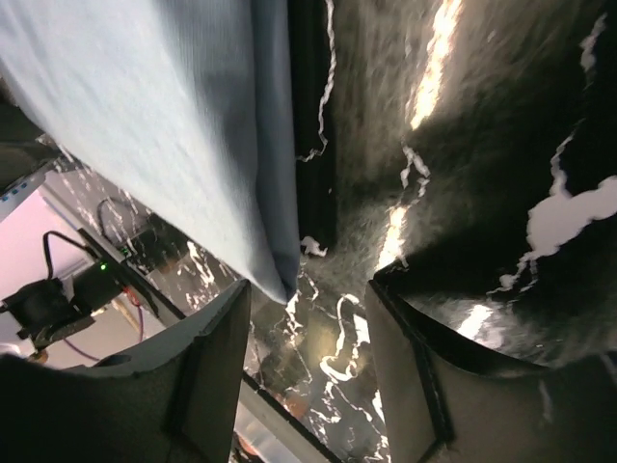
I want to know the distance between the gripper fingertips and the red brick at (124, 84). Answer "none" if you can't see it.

none

